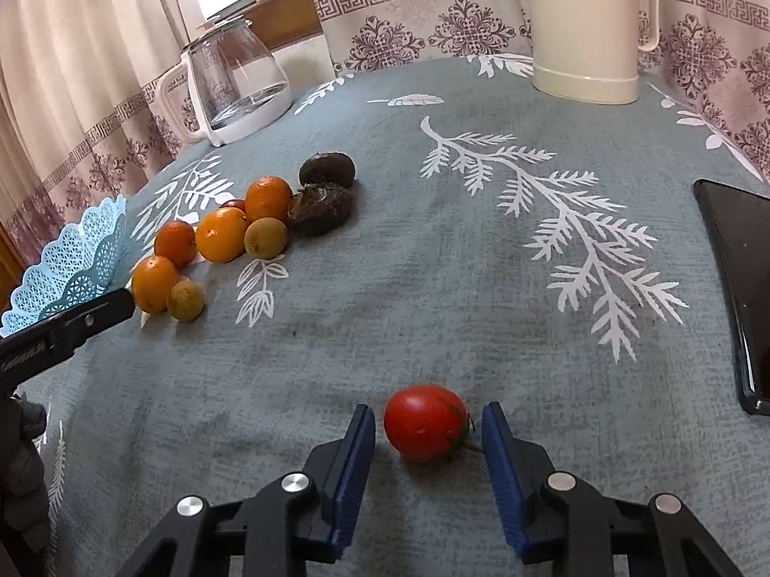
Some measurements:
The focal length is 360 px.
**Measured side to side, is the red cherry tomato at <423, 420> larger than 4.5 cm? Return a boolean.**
False

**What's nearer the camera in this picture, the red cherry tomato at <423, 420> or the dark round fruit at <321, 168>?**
red cherry tomato

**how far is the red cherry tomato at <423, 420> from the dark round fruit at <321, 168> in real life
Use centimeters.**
19.1

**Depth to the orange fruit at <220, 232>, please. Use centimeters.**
20.8

